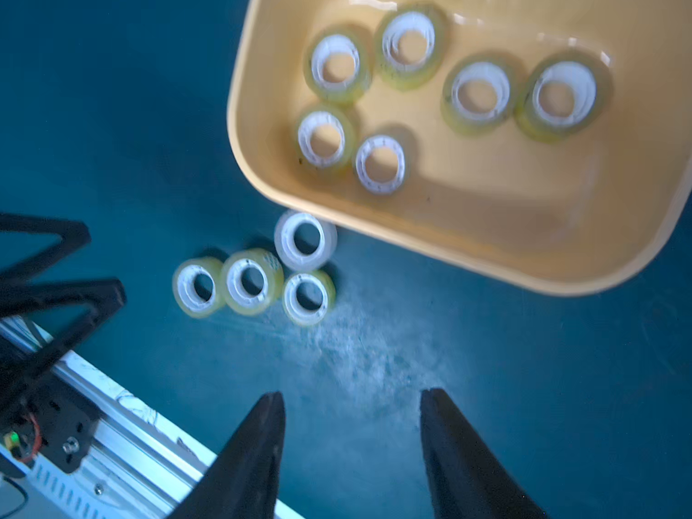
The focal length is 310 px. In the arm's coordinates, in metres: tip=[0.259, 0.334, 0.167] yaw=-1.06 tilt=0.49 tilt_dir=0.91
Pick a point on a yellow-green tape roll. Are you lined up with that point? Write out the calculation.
Yellow-green tape roll: at (420, 17)
Spot straight below the gripper: (384, 312)
Offset right in the picture ≈ 0.026 m
Offset up in the picture ≈ 0.195 m
Picture right, in the arm's axes = (cos(yaw), sin(yaw)) = (cos(-1.06), sin(-1.06)) = (0.489, -0.872)
Picture up, in the arm's axes = (-sin(yaw), cos(yaw)) = (0.872, 0.489)
Move = offset right × picture right + offset up × picture up = 0.026 × (0.489, -0.872) + 0.195 × (0.872, 0.489) = (0.183, 0.073) m
New position = tip + move = (0.259, 0.334) + (0.183, 0.073) = (0.442, 0.407) m
Length of the move = √(0.183² + 0.073²) = 0.197 m
Lined up (within 0.02 m)? 0.197 ≥ 0.02, so no
